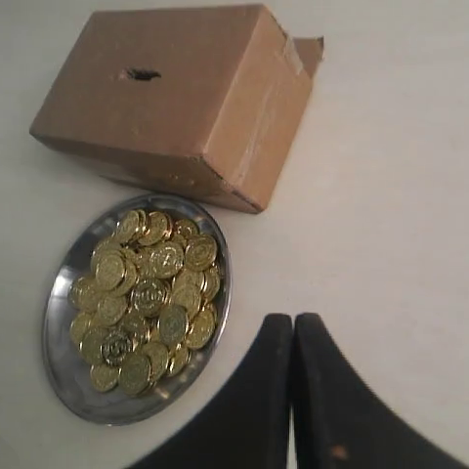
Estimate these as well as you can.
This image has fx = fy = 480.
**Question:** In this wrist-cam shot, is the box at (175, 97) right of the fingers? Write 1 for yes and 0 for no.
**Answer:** 0

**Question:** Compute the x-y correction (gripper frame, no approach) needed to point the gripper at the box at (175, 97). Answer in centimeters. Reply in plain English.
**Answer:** The alignment correction needed for the box at (175, 97) in the end effector's frame is 8 centimeters left and 3 centimeters up.

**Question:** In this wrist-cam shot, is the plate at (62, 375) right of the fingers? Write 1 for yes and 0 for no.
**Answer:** 0

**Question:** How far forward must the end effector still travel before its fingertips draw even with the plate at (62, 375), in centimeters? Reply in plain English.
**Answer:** The axial distance from the jaws to the plate at (62, 375) is 26 centimeters.

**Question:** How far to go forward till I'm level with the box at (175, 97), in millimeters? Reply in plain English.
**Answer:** The approach depth from the fingertips to the box at (175, 97) is about 277 millimeters.

